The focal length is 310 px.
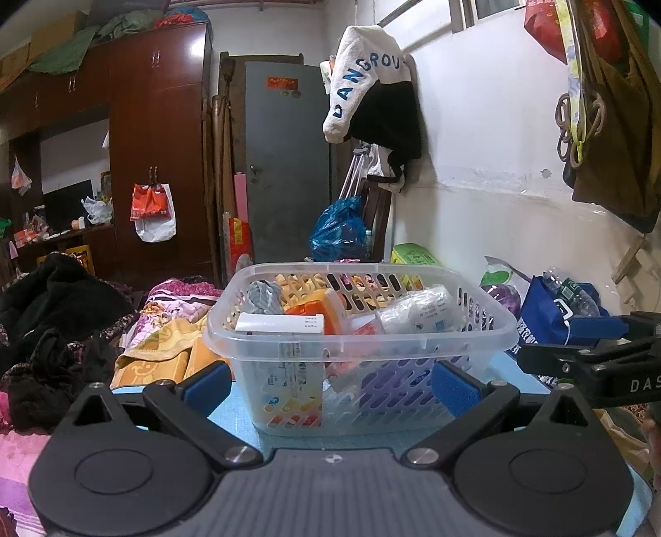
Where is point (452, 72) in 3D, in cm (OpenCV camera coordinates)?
(49.9, -89.9, 93.8)

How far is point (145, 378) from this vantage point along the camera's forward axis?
0.694m

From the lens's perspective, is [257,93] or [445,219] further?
[257,93]

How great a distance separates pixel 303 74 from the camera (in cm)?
217.0

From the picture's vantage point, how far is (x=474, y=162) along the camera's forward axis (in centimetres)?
98.2

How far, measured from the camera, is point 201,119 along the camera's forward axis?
1863 millimetres

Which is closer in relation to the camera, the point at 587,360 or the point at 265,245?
the point at 587,360

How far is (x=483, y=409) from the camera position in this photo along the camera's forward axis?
0.254 feet

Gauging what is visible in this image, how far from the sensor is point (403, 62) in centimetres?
117.2

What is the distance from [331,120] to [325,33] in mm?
2033

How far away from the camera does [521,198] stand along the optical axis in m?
0.805

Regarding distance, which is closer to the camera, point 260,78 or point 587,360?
point 587,360

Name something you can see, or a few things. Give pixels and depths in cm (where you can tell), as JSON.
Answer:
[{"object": "long white box", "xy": [279, 322], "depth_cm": 23.9}, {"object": "grey door", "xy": [285, 165], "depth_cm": 246.3}, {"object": "clear plastic basket", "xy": [359, 331]}, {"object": "surface we see heaped clothes", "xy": [62, 306]}]

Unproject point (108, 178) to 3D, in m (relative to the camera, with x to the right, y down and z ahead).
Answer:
(-1.963, -1.019, 2.047)

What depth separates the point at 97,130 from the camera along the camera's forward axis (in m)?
1.857

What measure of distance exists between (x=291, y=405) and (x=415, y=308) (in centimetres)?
14.6

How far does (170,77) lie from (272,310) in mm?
2382

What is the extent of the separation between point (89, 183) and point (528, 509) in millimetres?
3018
